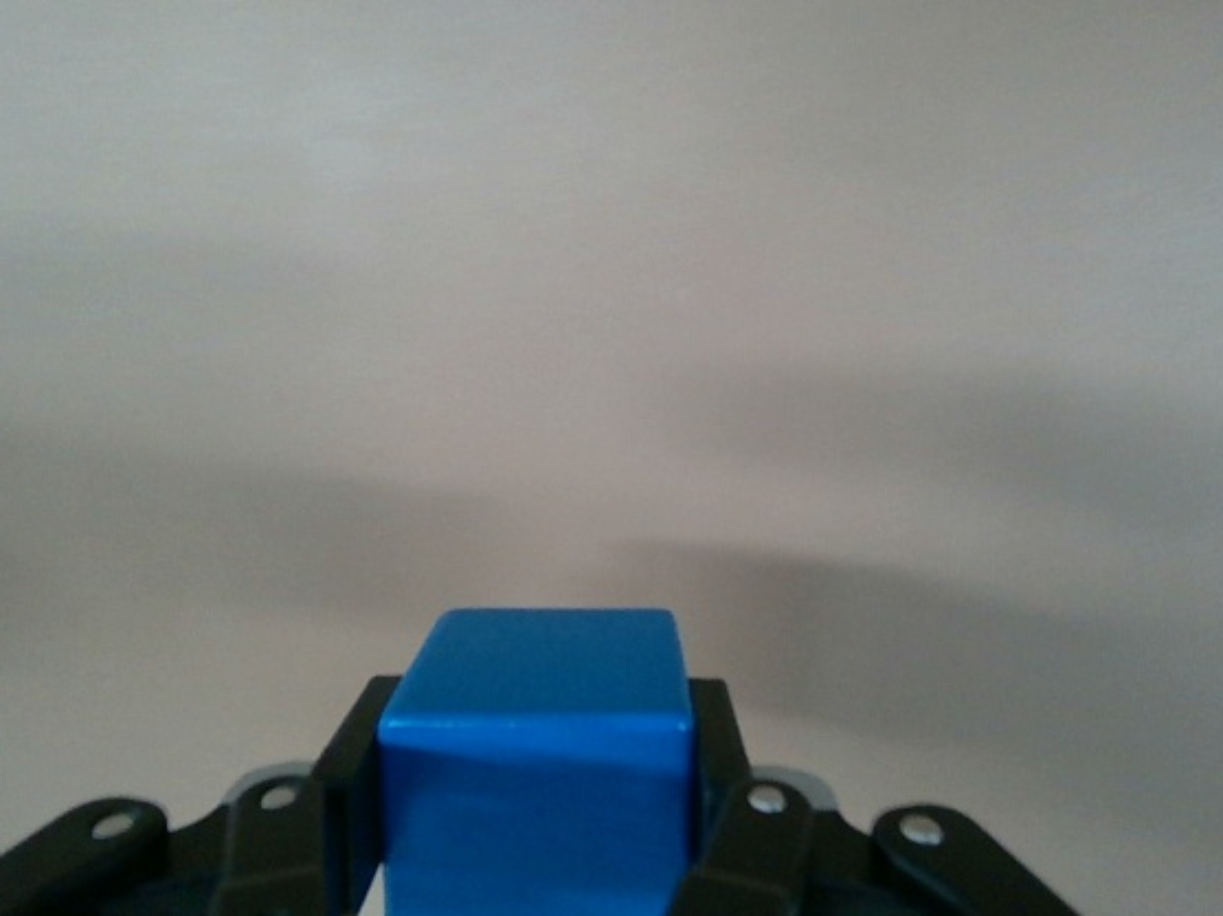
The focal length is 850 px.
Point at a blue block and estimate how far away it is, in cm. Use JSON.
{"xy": [536, 778], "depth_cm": 12.5}
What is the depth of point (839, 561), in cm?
28.6
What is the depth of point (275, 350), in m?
0.295
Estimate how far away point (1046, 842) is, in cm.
29.7
